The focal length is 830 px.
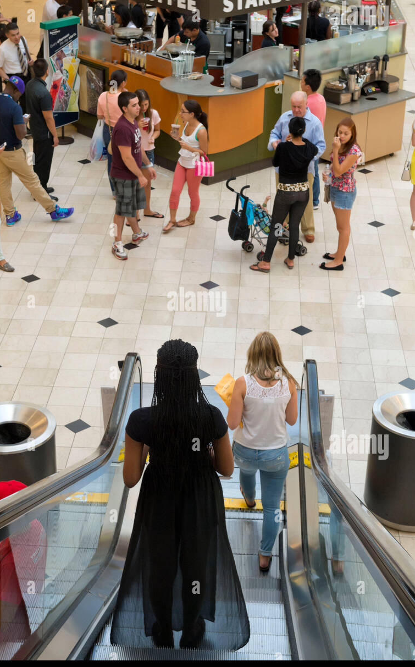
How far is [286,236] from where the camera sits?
27.8ft

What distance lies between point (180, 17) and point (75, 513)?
11.7 metres

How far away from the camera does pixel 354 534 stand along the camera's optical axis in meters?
3.03

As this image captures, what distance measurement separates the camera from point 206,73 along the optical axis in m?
10.3

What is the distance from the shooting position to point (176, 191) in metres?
8.55

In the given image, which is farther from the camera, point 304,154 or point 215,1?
point 215,1

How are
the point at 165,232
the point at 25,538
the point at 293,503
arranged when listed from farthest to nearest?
the point at 165,232 > the point at 293,503 > the point at 25,538

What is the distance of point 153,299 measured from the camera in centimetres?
755

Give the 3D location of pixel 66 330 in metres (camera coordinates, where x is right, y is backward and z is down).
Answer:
(-1.20, -7.08, -0.02)

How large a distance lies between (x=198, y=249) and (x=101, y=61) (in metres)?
3.75

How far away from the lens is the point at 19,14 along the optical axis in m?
17.0

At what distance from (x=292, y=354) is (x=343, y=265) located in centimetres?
180

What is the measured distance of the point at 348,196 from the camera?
772cm

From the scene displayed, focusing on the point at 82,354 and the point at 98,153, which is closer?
the point at 82,354

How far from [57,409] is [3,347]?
1013 mm

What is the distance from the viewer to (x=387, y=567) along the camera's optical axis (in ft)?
8.40

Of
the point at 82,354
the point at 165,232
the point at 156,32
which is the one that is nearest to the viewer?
the point at 82,354

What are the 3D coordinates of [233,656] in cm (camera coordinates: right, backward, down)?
(11, -345, 134)

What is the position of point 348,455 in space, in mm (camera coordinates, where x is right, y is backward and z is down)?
(988, -5843, 850)

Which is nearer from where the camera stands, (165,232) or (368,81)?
(165,232)

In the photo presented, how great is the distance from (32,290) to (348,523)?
5.14 meters

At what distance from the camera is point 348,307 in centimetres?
752
